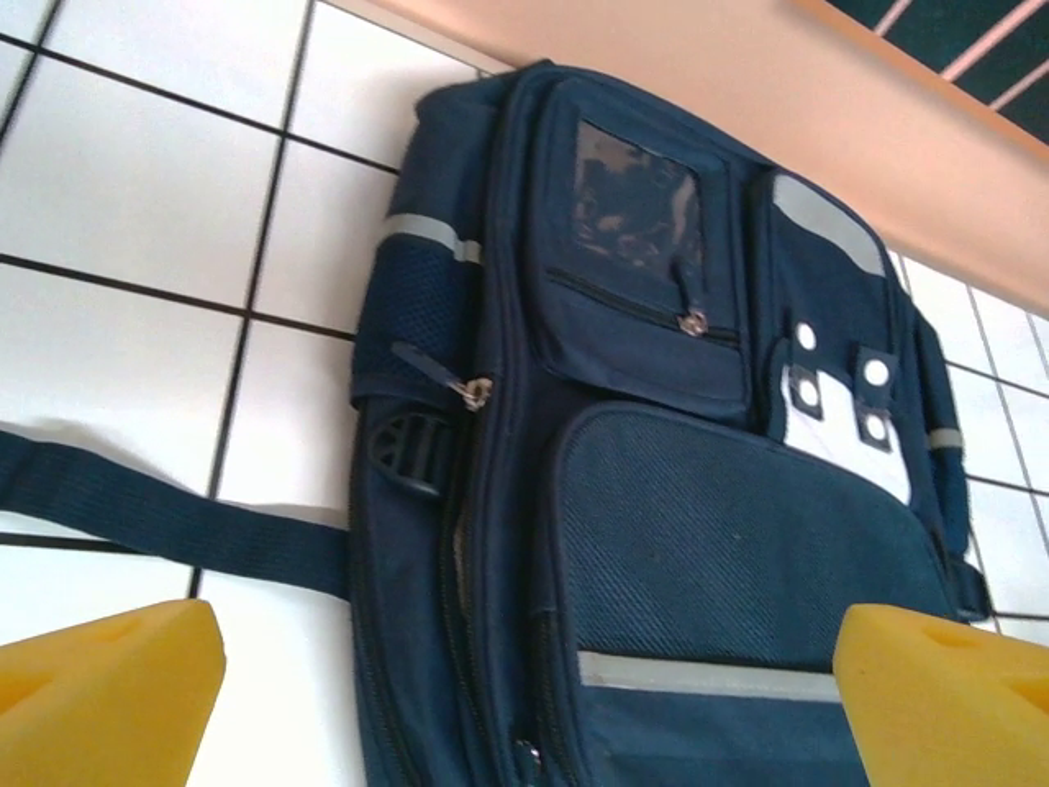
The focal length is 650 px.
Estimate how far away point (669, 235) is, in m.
0.319
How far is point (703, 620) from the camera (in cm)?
23.4
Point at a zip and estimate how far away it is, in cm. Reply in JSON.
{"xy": [690, 323], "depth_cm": 30.4}
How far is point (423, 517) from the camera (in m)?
0.235
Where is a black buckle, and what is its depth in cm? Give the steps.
Location: (413, 446)
Opposite edges: (370, 447), (451, 457)
Size in pixels = sqrt((451 - 370)^2 + (457 - 447)^2) = 82 px
Physical size: about 3.1 cm
Depth = focal length * physical size / size in pixels = 650 * 3.1 / 82 = 24.6 cm
